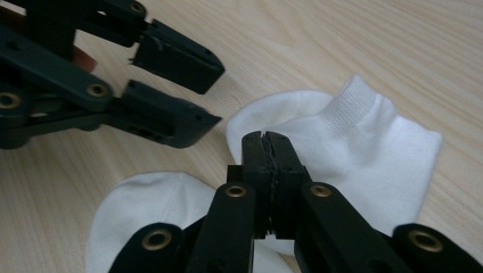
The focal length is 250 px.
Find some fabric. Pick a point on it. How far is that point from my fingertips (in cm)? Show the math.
Where the fingertips would meet: at (260, 150), depth ~ 11.2 cm
Fabric: at (366, 150), depth ~ 9.9 cm
Forward = object depth - fingertip depth = 9.9 - 11.2 = -1.3 cm
Right of the fingertips ~ 4.1 cm
Down from the fingertips ~ -0.1 cm
Straight-line distance = sqrt(forward**2 + right**2 + down**2) = sqrt((-1.3)**2 + 4.1**2 + (-0.1)**2) = 4.3 cm
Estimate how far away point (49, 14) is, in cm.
9.5
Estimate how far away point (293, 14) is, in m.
0.187
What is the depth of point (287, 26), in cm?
18.2
